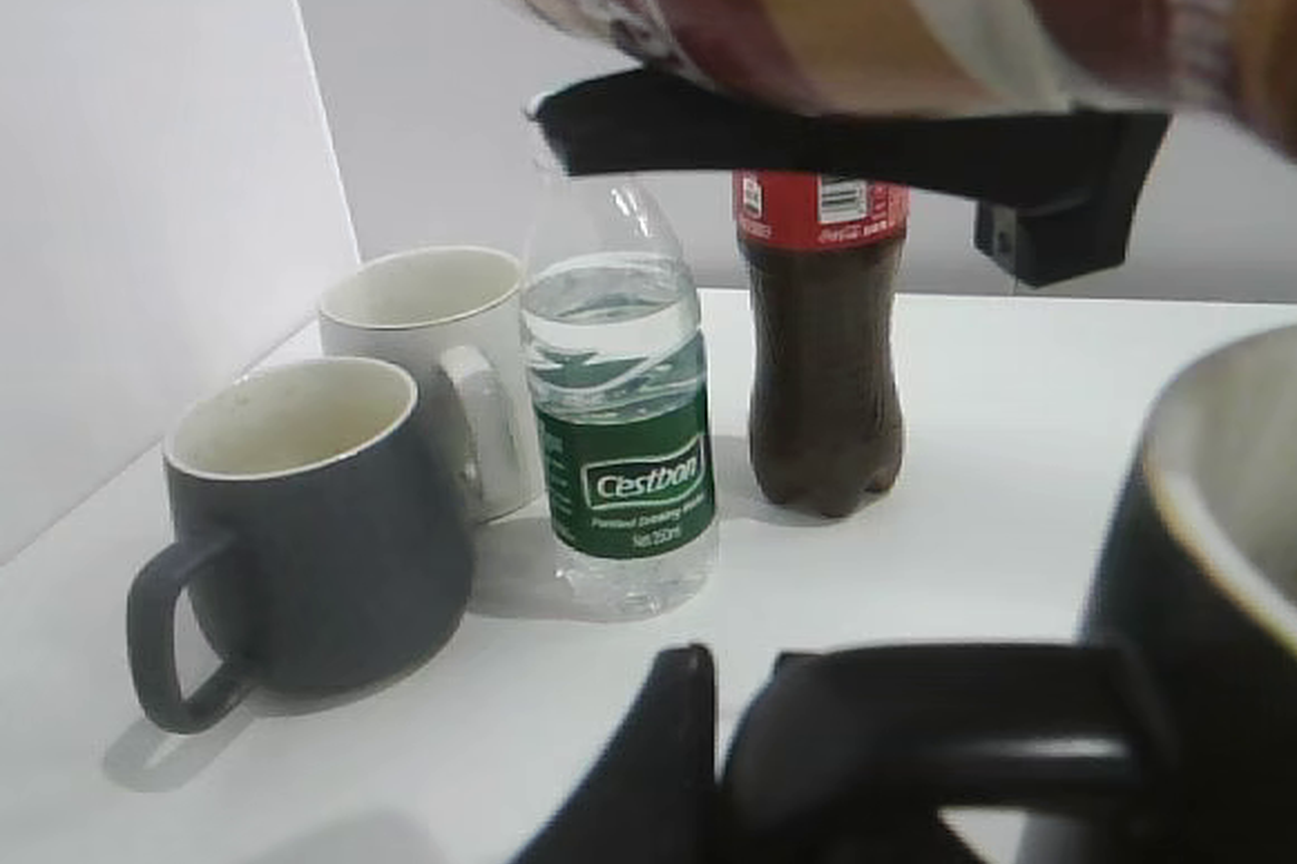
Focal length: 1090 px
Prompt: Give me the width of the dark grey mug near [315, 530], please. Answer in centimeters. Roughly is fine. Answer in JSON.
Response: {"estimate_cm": 10}

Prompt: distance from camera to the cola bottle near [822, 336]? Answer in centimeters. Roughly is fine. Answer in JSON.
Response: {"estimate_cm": 40}

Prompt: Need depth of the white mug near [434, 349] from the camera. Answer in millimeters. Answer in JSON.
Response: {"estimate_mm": 407}

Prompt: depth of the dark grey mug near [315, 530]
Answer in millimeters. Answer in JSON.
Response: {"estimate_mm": 329}

